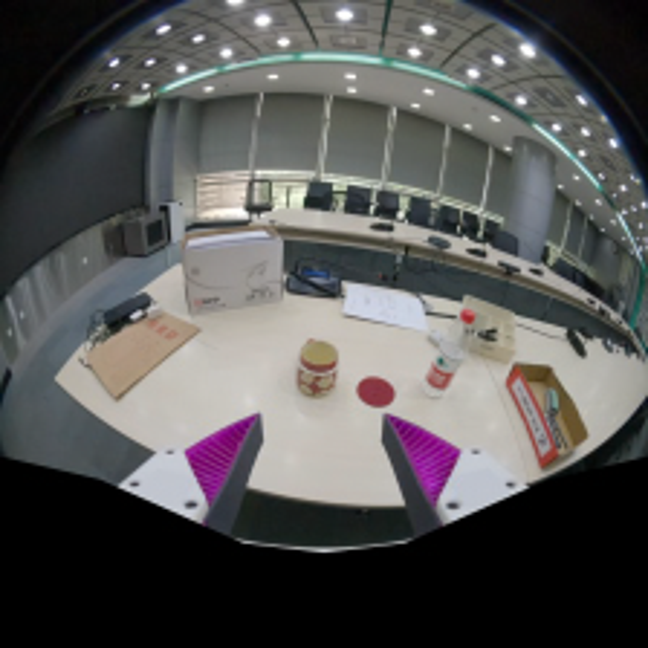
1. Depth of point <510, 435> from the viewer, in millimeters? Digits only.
444
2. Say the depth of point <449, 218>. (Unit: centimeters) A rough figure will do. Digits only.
458
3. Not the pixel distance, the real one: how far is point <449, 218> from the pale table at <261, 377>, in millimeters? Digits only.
5428
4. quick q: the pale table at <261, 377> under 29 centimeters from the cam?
no
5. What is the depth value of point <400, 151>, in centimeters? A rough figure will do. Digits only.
421
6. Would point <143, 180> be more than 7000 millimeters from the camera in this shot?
no
